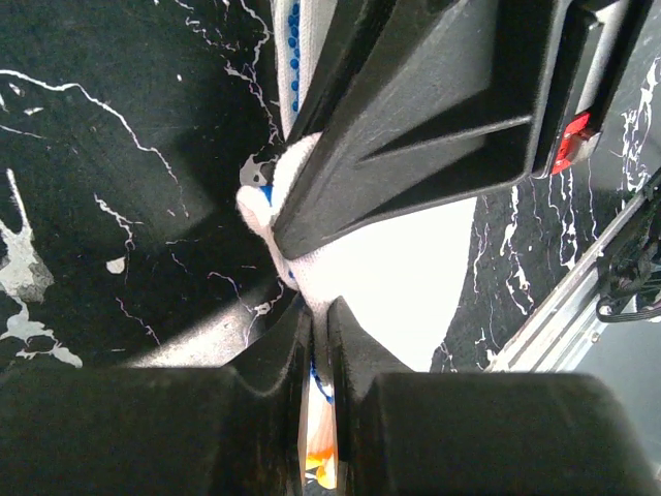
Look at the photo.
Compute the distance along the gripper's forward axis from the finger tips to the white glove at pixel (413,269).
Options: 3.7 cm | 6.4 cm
3.7 cm
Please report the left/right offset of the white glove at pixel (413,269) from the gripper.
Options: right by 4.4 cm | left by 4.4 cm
right by 4.4 cm
